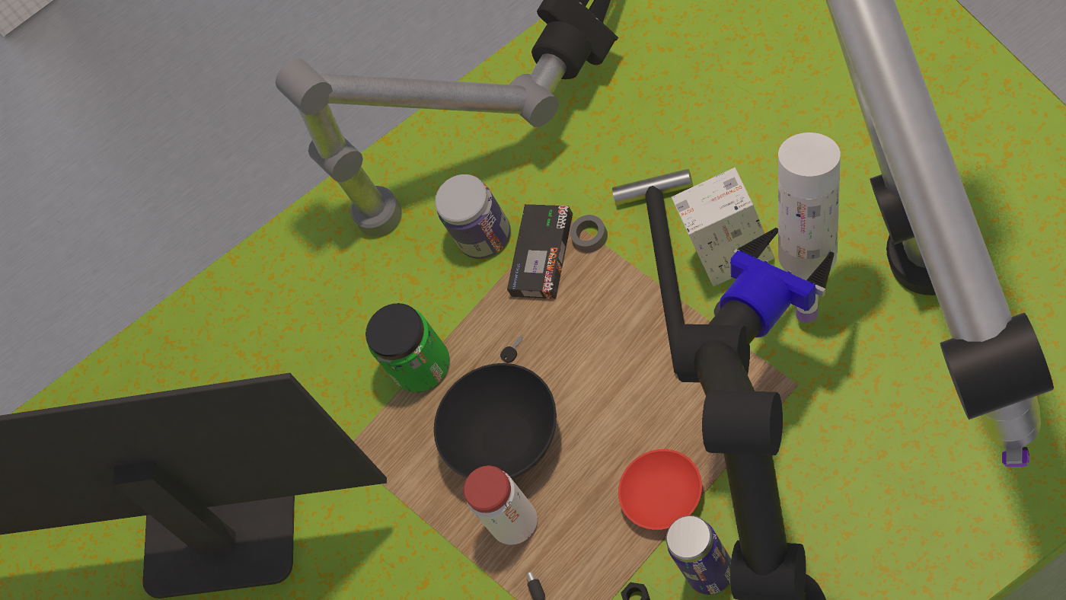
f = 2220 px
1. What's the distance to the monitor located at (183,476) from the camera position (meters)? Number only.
2.89
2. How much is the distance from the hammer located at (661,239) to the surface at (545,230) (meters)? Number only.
0.17
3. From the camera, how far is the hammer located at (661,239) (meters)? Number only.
3.06
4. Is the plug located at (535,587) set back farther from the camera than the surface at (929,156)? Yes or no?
yes
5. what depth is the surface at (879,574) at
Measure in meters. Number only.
2.80
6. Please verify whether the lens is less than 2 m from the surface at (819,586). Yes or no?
no
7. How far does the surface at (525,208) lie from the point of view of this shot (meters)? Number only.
3.15
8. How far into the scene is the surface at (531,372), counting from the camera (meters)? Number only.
2.99
